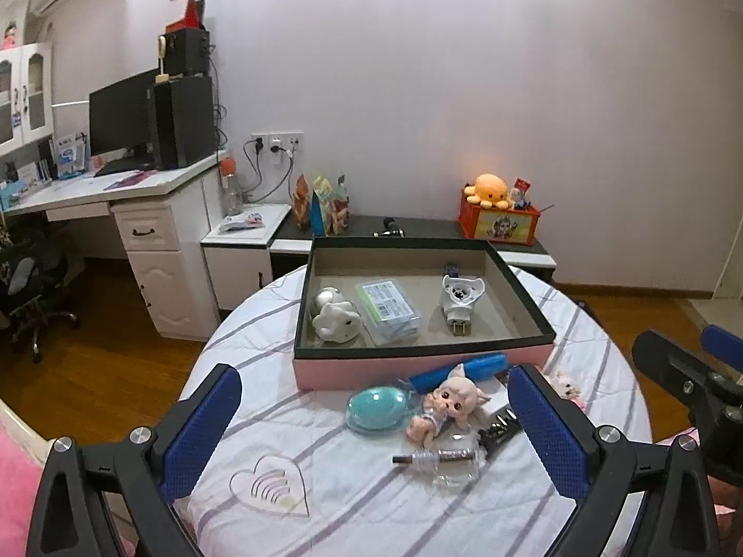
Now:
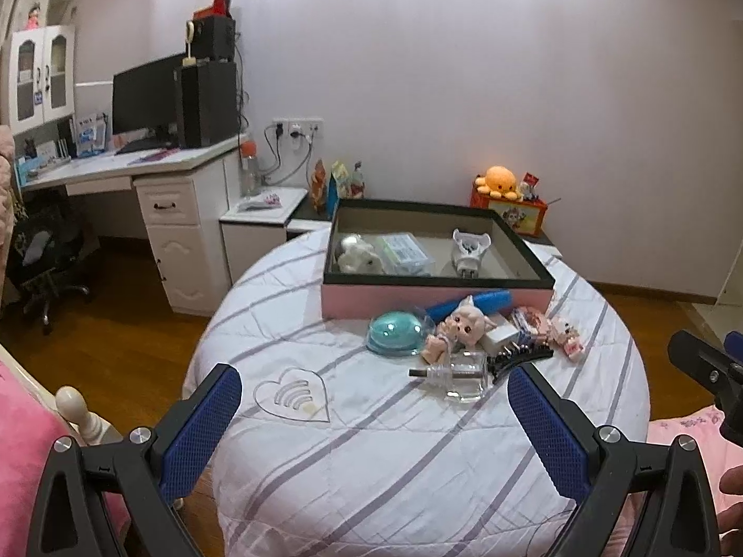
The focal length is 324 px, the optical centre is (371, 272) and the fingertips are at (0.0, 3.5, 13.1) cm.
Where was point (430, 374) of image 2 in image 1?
[416, 461]
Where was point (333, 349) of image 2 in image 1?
[310, 430]
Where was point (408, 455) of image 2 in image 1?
[393, 548]
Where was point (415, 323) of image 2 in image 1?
[399, 398]
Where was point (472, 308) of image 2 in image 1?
[463, 380]
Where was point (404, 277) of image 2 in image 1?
[386, 347]
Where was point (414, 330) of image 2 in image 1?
[398, 406]
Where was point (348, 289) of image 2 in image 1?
[323, 363]
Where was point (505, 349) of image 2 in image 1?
[500, 420]
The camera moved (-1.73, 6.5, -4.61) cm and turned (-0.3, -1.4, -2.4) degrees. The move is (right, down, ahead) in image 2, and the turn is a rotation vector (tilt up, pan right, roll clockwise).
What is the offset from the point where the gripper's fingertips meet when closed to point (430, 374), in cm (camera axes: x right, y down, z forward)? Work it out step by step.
In image 1: (416, 461)
Lens distortion: too large to triangulate
Estimated depth ≈ 27.8 cm
Right of the camera ≈ 5.4 cm
Down from the camera ≈ 9.2 cm
From the fingertips = (right, down, depth) - fingertips = (5.4, 9.2, 27.8) - (0.0, 3.5, 13.1) = (5.4, 5.7, 14.7) cm
Between the fingers? no
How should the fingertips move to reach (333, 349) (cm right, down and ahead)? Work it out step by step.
In image 1: (310, 430)
Lens distortion: too large to triangulate
Estimated depth ≈ 31.8 cm
Right of the camera ≈ -3.8 cm
Down from the camera ≈ 7.8 cm
From the fingertips = (right, down, depth) - fingertips = (-3.8, 7.8, 31.8) - (0.0, 3.5, 13.1) = (-3.8, 4.3, 18.7) cm
Between the fingers? no
